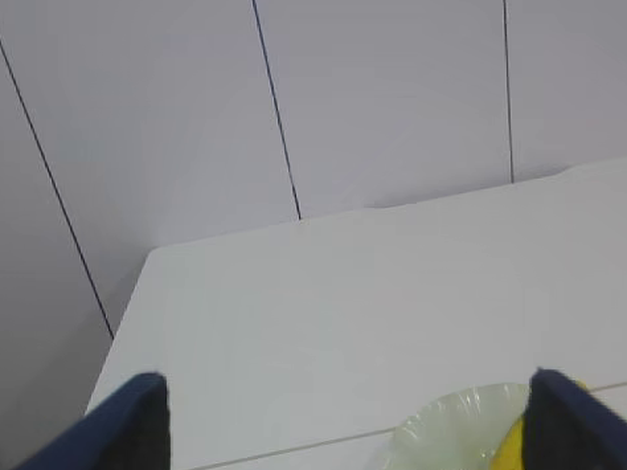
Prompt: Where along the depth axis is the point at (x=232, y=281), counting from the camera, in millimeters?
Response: 1036 mm

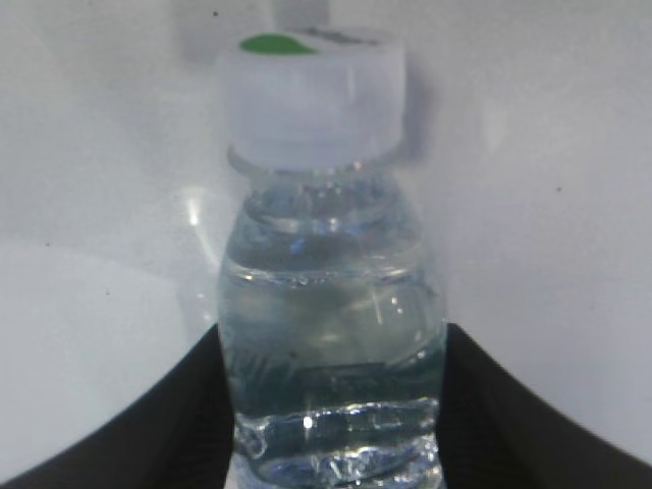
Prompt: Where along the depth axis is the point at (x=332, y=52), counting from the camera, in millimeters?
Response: 111 mm

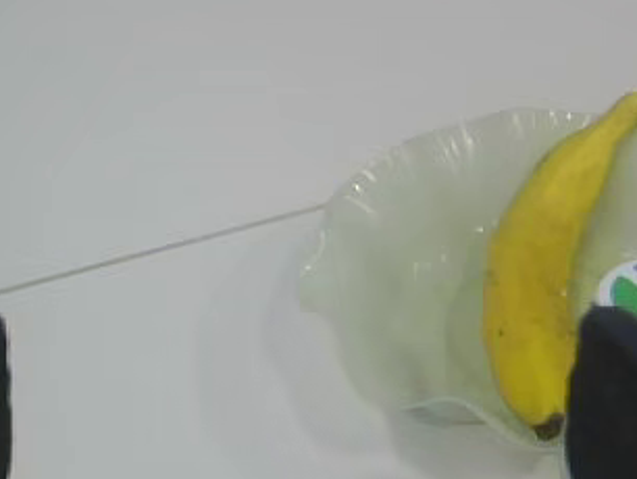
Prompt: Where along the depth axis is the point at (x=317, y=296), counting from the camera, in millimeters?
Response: 499 mm

